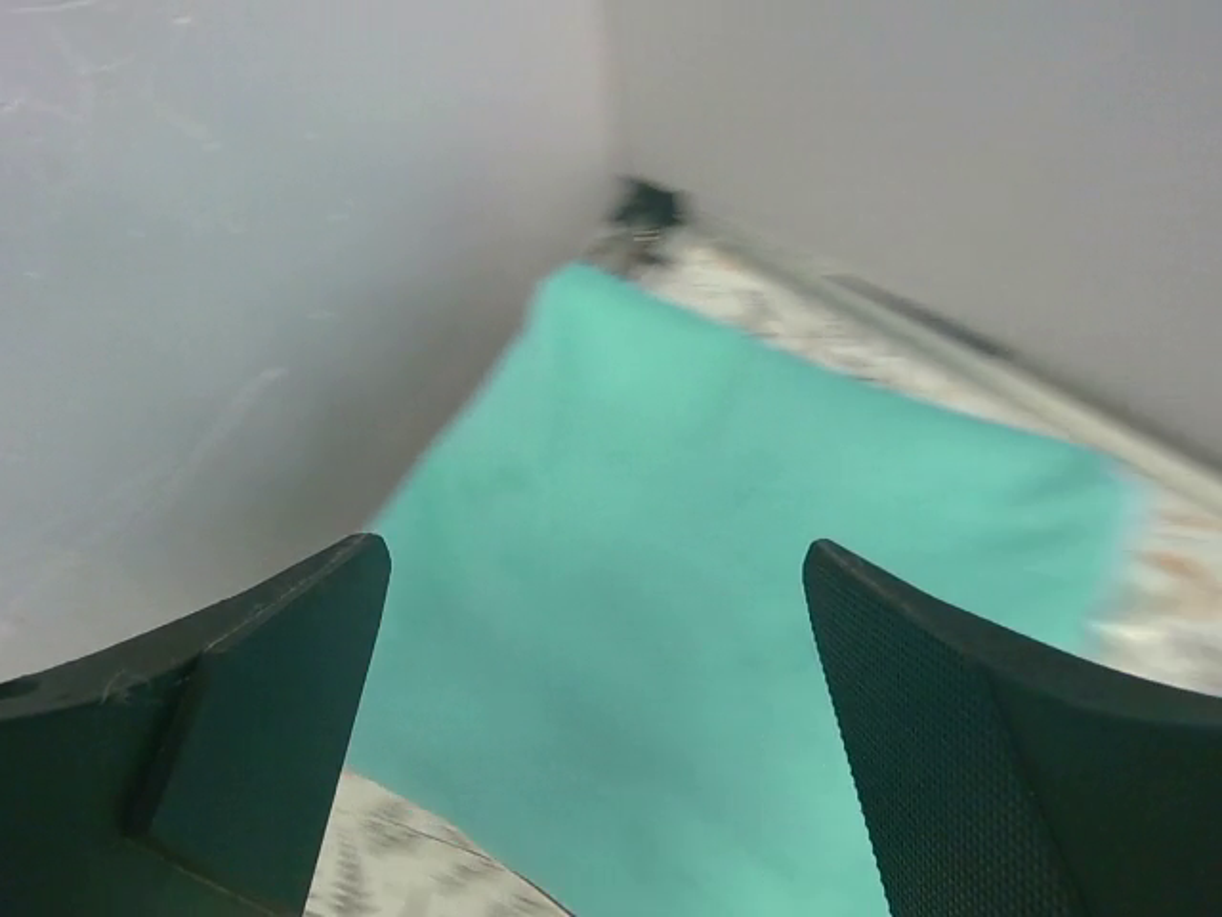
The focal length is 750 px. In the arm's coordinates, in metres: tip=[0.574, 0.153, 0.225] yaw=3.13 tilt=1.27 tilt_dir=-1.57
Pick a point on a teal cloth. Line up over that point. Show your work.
Teal cloth: at (596, 692)
Spot straight below the gripper: (610, 653)
Offset right in the picture ≈ -0.005 m
Offset up in the picture ≈ -0.013 m
Picture right, in the arm's axes = (cos(yaw), sin(yaw)) = (cos(3.13), sin(3.13)) = (-1.000, 0.012)
Picture up, in the arm's axes = (-sin(yaw), cos(yaw)) = (-0.012, -1.000)
Move = offset right * picture right + offset up * picture up = -0.005 * (-1.000, 0.012) + (-0.013) * (-0.012, -1.000) = (0.005, 0.013) m
Goal = tip + move = (0.574, 0.153) + (0.005, 0.013) = (0.579, 0.166) m
Length of the move = sqrt(0.005^2 + 0.013^2) = 0.014 m
Lined up before the move (within 0.02 m)? 0.014 < 0.02, so yes
